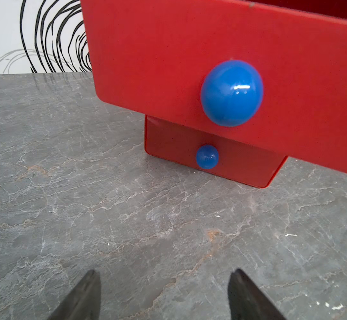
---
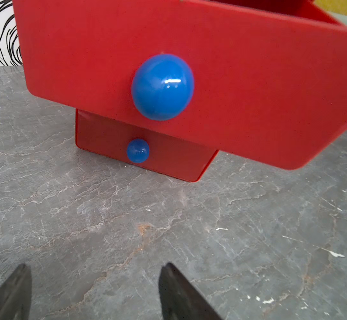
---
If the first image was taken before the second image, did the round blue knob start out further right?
Yes
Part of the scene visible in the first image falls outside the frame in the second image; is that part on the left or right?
Left
